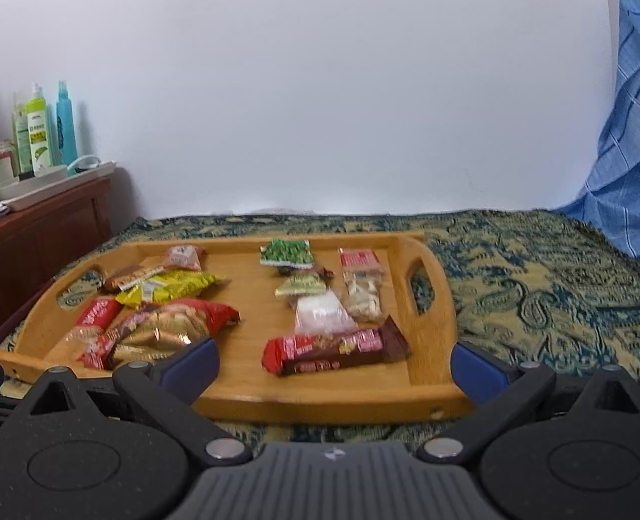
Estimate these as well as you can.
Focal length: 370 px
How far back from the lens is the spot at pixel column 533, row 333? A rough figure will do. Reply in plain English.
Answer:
The spot at pixel column 533, row 333 has a depth from the camera of 26 centimetres.
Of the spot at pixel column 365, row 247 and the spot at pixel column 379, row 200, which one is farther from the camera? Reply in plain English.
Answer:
Of the spot at pixel column 379, row 200 and the spot at pixel column 365, row 247, the more remote from the camera is the spot at pixel column 379, row 200.
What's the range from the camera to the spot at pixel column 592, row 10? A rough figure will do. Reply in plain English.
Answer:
The camera depth at the spot at pixel column 592, row 10 is 47 centimetres.
